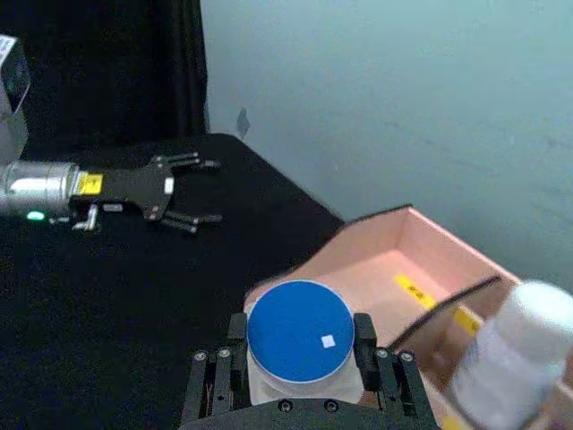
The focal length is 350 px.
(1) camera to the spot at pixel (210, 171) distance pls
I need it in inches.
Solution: about 16.7 inches
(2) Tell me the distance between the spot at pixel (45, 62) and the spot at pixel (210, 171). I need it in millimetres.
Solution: about 620 millimetres
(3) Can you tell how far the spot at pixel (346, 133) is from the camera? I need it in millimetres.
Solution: about 531 millimetres
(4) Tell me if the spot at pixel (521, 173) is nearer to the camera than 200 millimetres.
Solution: no
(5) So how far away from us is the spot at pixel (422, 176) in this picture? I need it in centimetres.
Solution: about 43.5 centimetres
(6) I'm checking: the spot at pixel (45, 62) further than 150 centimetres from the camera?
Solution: no
